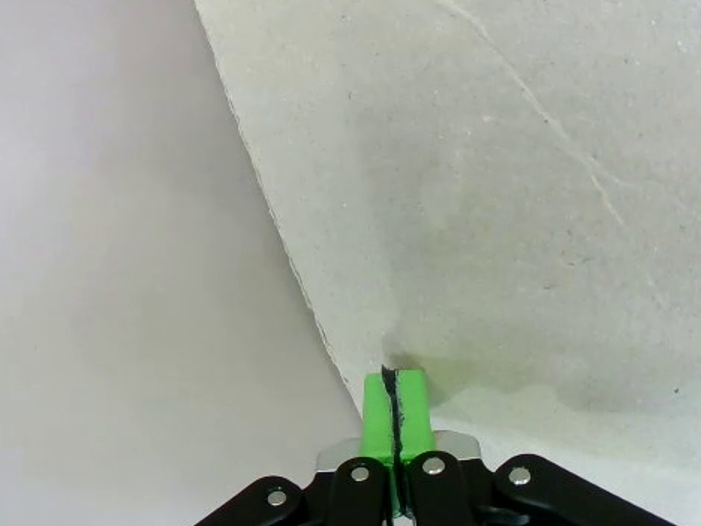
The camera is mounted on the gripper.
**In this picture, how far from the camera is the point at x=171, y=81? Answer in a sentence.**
That's 17.5 cm.

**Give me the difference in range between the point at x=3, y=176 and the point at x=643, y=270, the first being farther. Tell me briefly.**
9.3 cm more distance.

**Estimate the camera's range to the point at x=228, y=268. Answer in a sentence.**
It's roughly 21.0 cm from the lens.

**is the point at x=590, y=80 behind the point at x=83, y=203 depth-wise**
No.

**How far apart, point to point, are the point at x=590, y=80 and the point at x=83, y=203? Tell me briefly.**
Just about 18.9 cm.

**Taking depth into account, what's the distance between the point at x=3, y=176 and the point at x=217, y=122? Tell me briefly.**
Somewhere around 10.4 cm.

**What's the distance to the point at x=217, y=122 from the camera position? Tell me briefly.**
18.1 cm.

